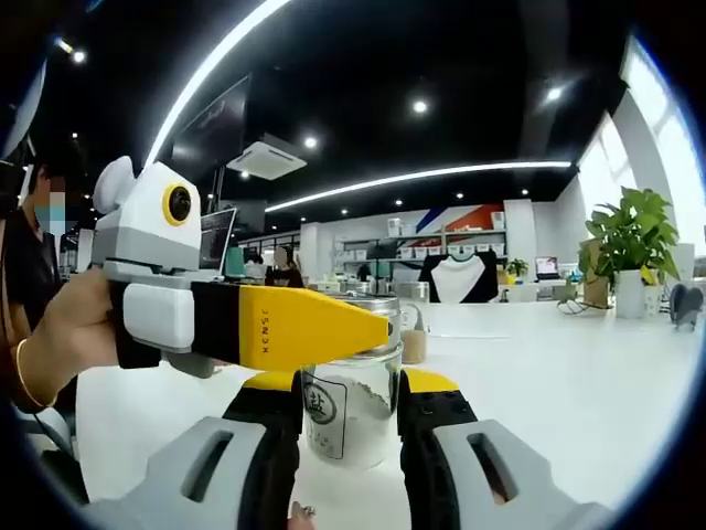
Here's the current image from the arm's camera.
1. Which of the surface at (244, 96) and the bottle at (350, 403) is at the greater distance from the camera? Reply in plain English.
The surface at (244, 96) is further away.
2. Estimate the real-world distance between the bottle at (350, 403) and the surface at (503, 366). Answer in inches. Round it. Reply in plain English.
They're about 12 inches apart.
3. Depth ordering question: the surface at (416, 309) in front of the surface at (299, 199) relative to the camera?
Yep.
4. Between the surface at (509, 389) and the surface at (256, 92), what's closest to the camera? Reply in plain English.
I'd say the surface at (509, 389).
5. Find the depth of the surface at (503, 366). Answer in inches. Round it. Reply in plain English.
10 inches or so.
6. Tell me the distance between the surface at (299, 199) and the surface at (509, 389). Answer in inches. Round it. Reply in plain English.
I'd say 201 inches.
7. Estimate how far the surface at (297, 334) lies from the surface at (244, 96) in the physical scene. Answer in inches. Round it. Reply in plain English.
Looks like 33 inches.
